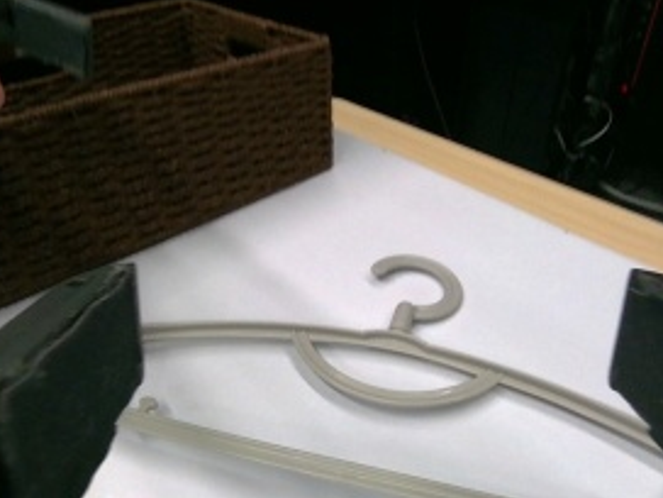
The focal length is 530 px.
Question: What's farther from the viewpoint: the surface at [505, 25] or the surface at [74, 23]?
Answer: The surface at [505, 25].

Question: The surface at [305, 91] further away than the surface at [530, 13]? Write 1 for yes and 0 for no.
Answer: 0

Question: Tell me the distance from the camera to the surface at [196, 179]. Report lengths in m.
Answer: 0.42 m.

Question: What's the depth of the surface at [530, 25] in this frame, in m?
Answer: 1.35 m.

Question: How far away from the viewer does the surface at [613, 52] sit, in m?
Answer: 1.46 m.

